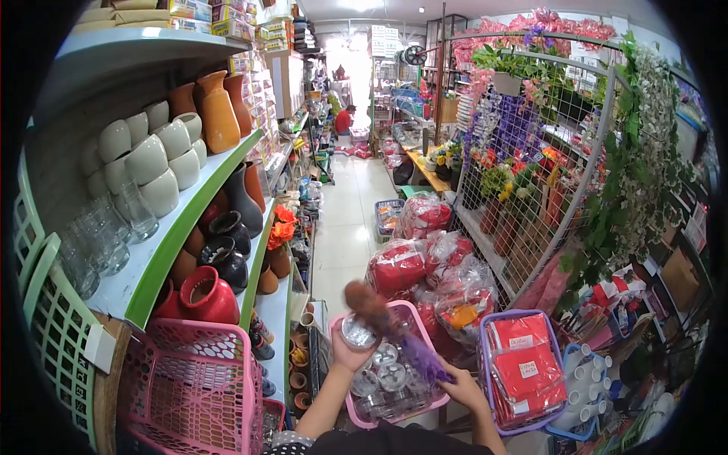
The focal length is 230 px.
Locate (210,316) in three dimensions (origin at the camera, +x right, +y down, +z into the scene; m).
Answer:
(-0.380, 0.218, 0.428)

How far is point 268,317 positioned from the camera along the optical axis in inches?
38.74

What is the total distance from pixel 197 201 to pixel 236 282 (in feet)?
0.936

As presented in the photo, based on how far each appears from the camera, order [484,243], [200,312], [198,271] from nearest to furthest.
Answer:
[200,312] → [198,271] → [484,243]

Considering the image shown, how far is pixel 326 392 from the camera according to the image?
0.388m

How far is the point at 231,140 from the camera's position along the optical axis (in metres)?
0.613

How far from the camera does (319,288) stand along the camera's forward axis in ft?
6.508

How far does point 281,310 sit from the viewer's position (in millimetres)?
1004

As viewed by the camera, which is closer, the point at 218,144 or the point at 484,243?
the point at 218,144

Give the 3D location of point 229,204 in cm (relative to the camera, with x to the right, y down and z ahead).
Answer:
(-50.5, -7.7, 73.1)

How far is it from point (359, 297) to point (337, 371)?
17.9 cm

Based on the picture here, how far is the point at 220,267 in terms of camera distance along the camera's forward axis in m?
0.525

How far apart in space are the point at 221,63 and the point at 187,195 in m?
0.639

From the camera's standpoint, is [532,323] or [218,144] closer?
[218,144]

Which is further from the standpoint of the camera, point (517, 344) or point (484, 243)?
point (484, 243)

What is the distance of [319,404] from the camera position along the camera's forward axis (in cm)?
36.0

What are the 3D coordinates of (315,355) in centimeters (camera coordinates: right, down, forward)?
(-26.7, 65.1, 100.8)

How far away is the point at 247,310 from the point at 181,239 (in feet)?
1.080

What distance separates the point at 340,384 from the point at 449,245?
0.992 meters

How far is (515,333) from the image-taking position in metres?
0.665

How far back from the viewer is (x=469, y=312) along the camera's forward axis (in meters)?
0.976

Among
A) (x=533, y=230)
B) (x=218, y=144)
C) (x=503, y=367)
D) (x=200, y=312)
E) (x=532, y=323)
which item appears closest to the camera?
(x=200, y=312)

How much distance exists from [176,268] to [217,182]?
0.246 m
